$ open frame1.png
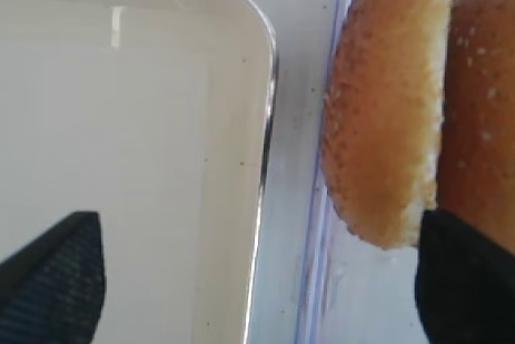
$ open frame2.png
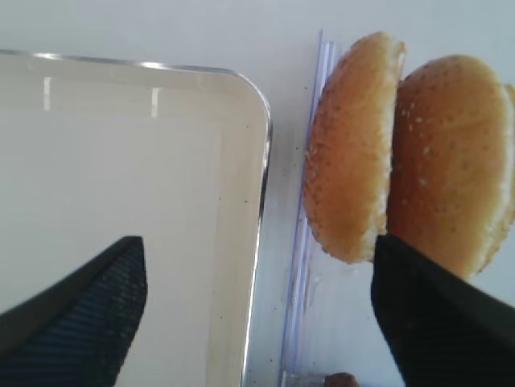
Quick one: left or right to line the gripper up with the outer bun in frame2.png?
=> right
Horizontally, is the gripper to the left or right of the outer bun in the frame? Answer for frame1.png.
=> left
